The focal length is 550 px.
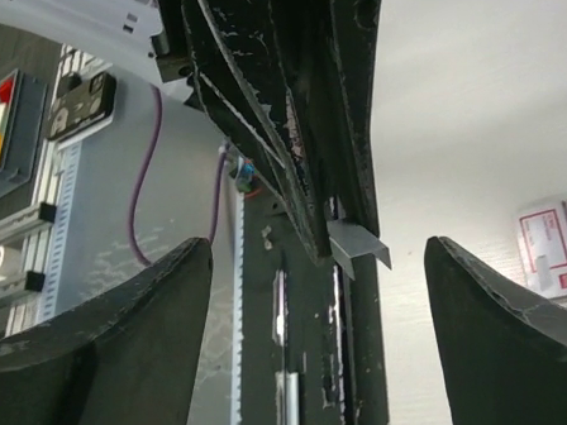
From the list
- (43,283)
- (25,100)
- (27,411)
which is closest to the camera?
(27,411)

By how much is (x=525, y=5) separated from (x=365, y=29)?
37.8 centimetres

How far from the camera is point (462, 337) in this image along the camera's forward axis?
109 millimetres

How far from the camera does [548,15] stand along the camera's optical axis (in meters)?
0.445

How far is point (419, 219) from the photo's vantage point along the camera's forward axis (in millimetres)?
471

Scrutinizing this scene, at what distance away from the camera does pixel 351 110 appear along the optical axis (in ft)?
0.556

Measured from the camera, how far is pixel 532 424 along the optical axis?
0.074m

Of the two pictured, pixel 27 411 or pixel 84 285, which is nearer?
pixel 27 411

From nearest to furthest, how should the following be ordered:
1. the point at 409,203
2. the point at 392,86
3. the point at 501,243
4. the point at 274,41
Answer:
1. the point at 274,41
2. the point at 501,243
3. the point at 409,203
4. the point at 392,86

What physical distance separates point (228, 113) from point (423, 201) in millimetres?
311

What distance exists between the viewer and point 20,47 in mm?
3549

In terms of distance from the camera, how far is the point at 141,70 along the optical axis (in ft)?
1.542

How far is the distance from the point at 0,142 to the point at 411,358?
9.928 ft

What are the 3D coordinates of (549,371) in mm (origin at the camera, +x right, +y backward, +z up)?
(34, -68, -20)

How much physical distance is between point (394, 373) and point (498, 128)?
221 mm

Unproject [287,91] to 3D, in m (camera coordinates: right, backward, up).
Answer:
(0.002, -0.163, 0.036)

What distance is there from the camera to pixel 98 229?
0.782m

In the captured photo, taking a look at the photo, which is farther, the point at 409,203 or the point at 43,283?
the point at 43,283

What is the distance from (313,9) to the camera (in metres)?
0.162

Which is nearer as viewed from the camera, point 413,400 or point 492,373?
point 492,373

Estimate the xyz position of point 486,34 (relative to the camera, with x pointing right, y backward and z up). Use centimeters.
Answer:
(18.6, -48.0, 16.3)

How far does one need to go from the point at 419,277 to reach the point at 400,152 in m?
0.121

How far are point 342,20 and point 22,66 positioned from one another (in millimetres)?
3740
